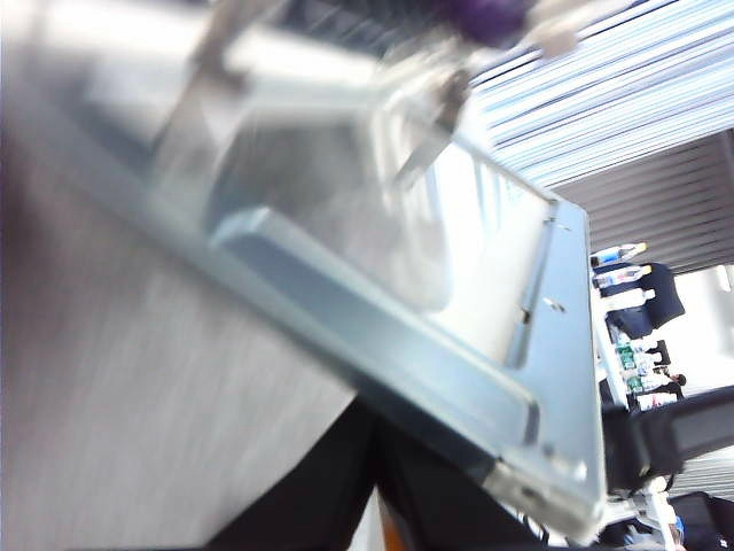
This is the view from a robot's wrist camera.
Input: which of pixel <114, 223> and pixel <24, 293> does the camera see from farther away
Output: pixel <114, 223>
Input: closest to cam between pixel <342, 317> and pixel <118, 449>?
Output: pixel <342, 317>
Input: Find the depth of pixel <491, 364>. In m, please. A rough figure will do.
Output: 0.11 metres
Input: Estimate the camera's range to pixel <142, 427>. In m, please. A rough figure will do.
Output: 0.18 metres
